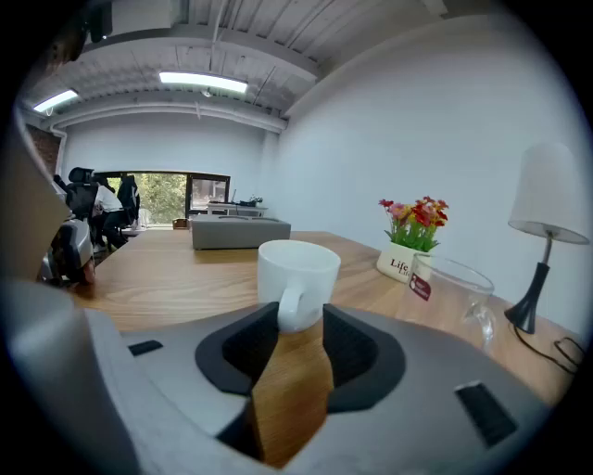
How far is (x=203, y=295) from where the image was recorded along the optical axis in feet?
0.508

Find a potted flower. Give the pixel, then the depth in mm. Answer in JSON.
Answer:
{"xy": [408, 250], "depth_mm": 253}

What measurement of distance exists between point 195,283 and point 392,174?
1.190 m

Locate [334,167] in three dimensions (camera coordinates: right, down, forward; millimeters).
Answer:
(387, -718, 1355)

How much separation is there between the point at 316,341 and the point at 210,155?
140.03 inches

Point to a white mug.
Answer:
(297,270)

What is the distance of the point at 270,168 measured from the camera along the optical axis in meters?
2.902

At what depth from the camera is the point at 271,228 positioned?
0.356 metres

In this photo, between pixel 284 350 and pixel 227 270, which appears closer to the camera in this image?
pixel 284 350

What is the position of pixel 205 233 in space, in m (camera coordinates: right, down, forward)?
(-0.201, -0.005, 0.274)

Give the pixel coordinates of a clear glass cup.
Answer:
(453,288)

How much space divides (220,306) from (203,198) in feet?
11.448

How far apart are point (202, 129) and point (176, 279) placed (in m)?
3.613

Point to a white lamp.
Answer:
[546, 232]

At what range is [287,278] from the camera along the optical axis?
4.02 inches

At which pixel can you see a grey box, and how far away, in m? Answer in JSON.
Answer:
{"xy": [240, 232], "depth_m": 0.315}

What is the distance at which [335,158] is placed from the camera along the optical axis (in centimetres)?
133.3

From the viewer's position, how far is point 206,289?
16.7cm

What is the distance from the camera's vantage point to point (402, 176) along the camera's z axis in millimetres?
782

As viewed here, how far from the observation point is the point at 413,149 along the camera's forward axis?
2.245 ft

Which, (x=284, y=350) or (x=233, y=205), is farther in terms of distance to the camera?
(x=233, y=205)

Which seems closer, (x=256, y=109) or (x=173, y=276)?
(x=173, y=276)
